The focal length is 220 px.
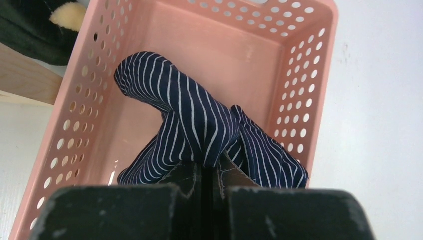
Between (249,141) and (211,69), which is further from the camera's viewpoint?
(211,69)

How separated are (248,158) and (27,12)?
0.698 ft

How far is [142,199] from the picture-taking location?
3.3 centimetres

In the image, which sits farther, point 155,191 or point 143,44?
point 143,44

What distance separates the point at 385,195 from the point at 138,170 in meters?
0.34

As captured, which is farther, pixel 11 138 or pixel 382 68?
pixel 382 68

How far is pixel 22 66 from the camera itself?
12.1cm

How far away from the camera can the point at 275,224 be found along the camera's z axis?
0.03 metres

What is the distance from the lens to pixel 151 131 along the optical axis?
241 millimetres

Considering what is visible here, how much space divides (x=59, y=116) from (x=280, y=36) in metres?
0.25

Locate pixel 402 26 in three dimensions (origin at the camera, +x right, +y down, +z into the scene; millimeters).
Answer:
(294, -144, 328)

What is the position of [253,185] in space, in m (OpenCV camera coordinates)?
(0.015, 0.022, 0.074)

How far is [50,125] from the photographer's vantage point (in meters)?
0.15

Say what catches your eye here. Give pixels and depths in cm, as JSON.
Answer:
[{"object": "navy striped boxer shorts", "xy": [194, 120], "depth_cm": 11.7}, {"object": "pink basket", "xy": [309, 75], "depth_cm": 21.7}]

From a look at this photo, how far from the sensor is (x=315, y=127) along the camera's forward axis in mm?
192

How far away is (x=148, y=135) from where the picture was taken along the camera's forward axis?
0.24 meters

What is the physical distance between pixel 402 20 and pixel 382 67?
3.42 inches

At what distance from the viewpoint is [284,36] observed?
264 mm
